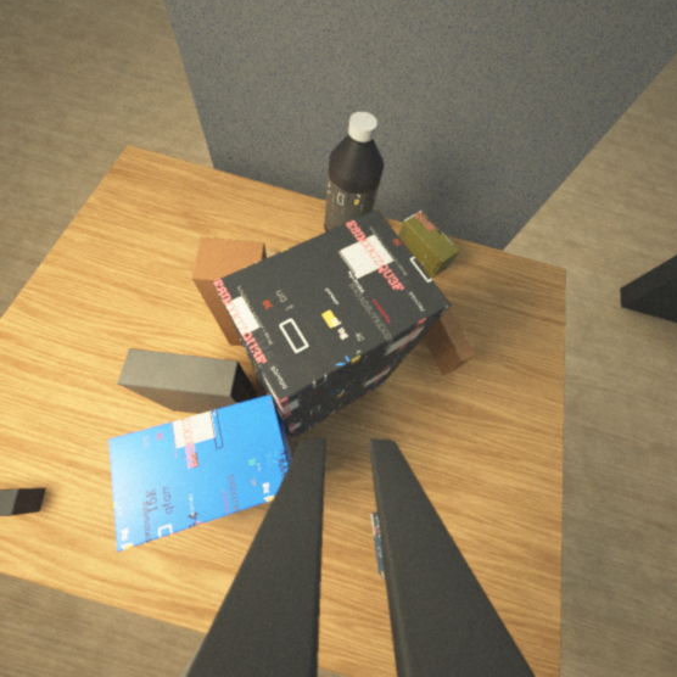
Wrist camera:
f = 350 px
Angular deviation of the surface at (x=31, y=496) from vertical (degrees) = 0
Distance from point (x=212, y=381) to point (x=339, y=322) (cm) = 13.9
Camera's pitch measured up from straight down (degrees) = 22
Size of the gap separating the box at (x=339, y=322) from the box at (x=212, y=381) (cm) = 1.1
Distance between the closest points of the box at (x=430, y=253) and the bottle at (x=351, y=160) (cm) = 4.7
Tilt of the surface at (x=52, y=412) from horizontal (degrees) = 0
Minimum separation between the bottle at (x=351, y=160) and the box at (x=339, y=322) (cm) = 13.5
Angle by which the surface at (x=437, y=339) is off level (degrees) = 90
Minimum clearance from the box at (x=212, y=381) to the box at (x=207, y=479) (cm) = 1.5
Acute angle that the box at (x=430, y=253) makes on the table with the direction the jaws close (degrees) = 53
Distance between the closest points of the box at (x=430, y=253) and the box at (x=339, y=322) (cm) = 15.5
